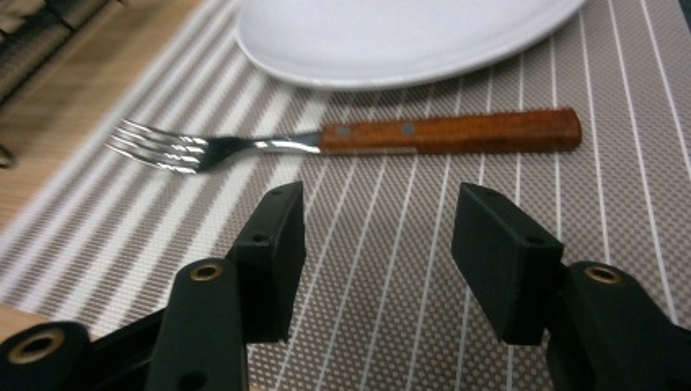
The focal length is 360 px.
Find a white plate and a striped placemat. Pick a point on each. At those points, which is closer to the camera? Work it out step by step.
White plate: at (343, 77), depth ≈ 15.8 cm
Striped placemat: at (618, 188), depth ≈ 11.7 cm
Comparison: 11.7 < 15.8
Closer: striped placemat
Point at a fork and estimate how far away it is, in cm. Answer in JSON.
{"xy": [351, 140], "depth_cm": 14.6}
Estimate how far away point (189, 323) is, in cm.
5.3
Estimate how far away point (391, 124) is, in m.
0.143
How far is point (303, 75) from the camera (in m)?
0.165
